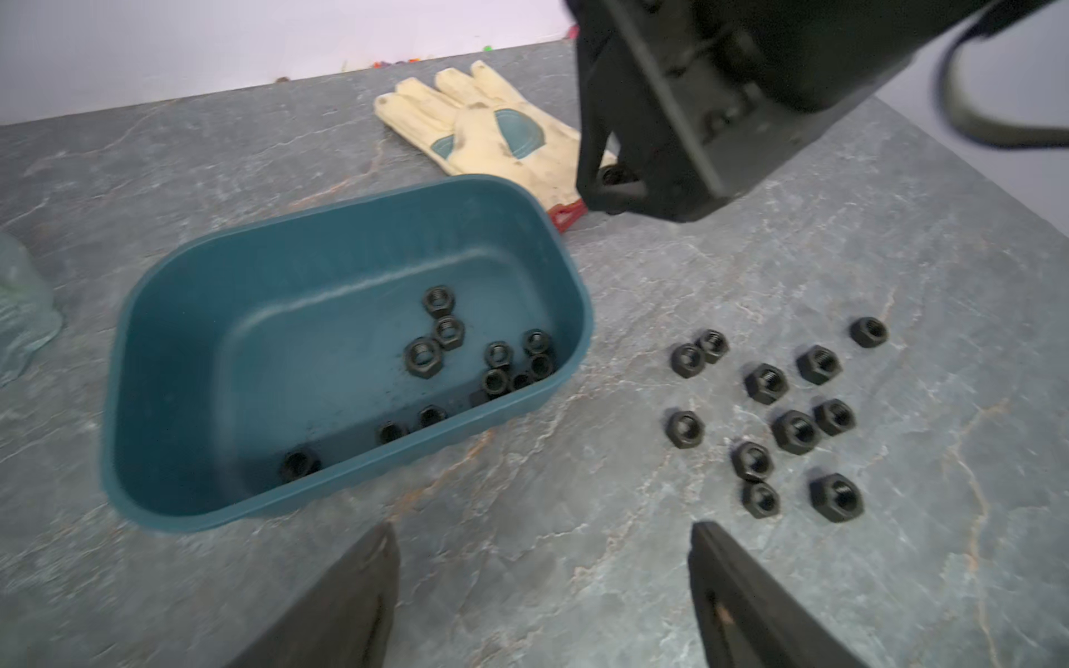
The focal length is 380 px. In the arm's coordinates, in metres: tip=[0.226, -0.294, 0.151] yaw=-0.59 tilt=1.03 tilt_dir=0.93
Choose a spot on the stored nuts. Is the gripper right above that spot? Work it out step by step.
Stored nuts: at (449, 332)
Spot straight below the gripper: (519, 563)
Error right in the picture ≈ -0.055 m
Error up in the picture ≈ 0.136 m
Picture right, in the arm's axes = (cos(yaw), sin(yaw)) = (cos(-0.59), sin(-0.59)) = (0.831, -0.556)
Picture up, in the arm's axes = (-sin(yaw), cos(yaw)) = (0.556, 0.831)
Move = error right * picture right + error up * picture up = -0.055 * (0.831, -0.556) + 0.136 * (0.556, 0.831) = (0.030, 0.144) m
New position = tip + move = (0.226, -0.294) + (0.030, 0.144) = (0.256, -0.150) m
Distance to move = sqrt(0.030^2 + 0.144^2) = 0.147 m
Lined up (within 0.02 m)? 0.147 >= 0.02, so no
